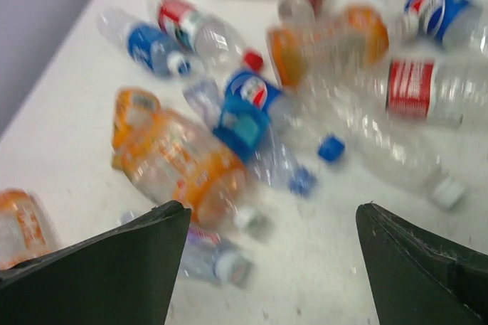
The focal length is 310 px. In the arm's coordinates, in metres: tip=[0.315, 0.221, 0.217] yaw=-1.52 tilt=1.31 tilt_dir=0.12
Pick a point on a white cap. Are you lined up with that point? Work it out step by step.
White cap: at (232, 263)
Where the gripper would land if lowered vertically: (327, 265)
Error right in the picture ≈ -0.094 m
Error up in the picture ≈ 0.001 m
Picture right, in the arm's axes = (cos(yaw), sin(yaw)) = (cos(-1.52), sin(-1.52)) = (0.051, -0.999)
Picture up, in the arm's axes = (-sin(yaw), cos(yaw)) = (0.999, 0.051)
Move = error right × picture right + error up × picture up = -0.094 × (0.051, -0.999) + 0.001 × (0.999, 0.051) = (-0.004, 0.094) m
New position = tip + move = (0.315, 0.221) + (-0.004, 0.094) = (0.311, 0.315) m
Length of the move = √((-0.004)² + 0.094²) = 0.094 m
Lined up (within 0.02 m)? 0.094 ≥ 0.02, so no
